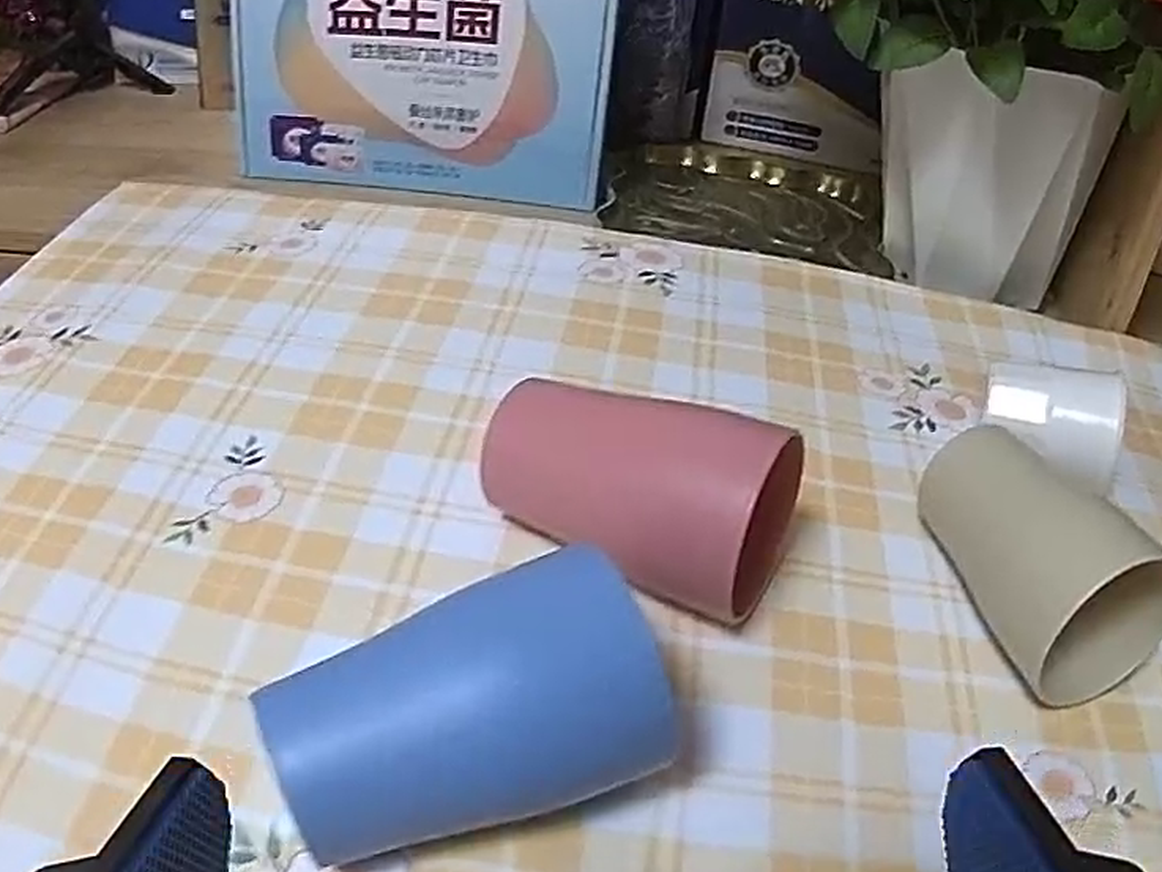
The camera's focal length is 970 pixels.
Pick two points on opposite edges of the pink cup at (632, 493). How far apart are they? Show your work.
Actual span ≈ 11.9 cm
Endpoints: (479, 452), (787, 535)
Span in the image = sqrt((787 - 479)^2 + (535 - 452)^2) = 319 px
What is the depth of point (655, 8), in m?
0.69
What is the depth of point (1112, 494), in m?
0.44
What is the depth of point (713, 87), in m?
0.77
